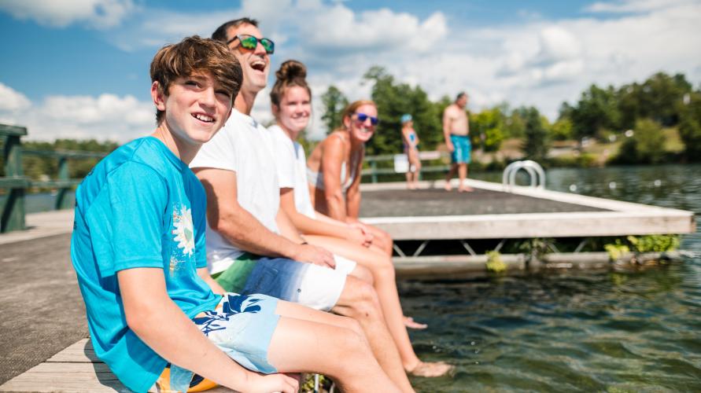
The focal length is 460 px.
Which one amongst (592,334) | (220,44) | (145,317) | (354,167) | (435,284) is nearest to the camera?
(145,317)

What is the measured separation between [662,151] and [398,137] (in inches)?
1370

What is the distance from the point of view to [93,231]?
1.32 m

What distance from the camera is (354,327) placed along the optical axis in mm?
1865

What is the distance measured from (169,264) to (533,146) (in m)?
83.9

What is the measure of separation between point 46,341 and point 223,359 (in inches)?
52.3

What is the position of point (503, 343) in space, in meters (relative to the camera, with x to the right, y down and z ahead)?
(1.28, 1.24, 3.85)

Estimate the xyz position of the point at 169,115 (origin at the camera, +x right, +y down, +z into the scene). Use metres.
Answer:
(-0.64, -0.28, 1.61)

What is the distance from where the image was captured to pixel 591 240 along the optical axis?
631cm

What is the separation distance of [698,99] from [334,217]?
269ft

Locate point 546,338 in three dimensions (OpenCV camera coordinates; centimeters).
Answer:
(168, 122, 395)

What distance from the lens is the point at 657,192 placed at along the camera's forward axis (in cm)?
1712

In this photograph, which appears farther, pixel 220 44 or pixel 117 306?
pixel 220 44

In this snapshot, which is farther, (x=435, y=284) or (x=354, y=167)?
(x=435, y=284)

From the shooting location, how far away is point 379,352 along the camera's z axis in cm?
231

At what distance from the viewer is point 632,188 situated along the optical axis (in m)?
20.1

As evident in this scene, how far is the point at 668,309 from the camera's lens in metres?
4.51

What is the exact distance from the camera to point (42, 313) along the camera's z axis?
8.77ft

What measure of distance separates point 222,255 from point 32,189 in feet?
19.2

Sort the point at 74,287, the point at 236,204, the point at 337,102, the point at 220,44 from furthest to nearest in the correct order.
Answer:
1. the point at 337,102
2. the point at 74,287
3. the point at 236,204
4. the point at 220,44

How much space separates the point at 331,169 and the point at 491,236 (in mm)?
2961

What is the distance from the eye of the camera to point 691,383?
119 inches

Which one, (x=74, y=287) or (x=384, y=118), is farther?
(x=384, y=118)
